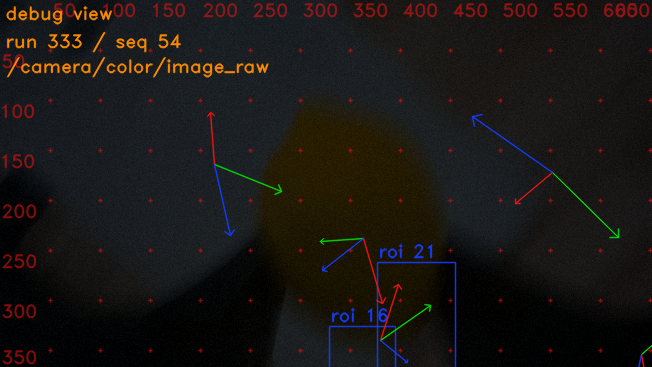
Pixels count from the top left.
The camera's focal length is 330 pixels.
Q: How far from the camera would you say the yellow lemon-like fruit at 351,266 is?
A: approximately 3.1 inches
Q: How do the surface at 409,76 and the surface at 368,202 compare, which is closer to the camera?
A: the surface at 368,202
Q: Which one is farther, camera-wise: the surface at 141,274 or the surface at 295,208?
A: the surface at 141,274
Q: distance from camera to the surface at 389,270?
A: approximately 3.1 inches
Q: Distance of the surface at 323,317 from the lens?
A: approximately 3.4 inches
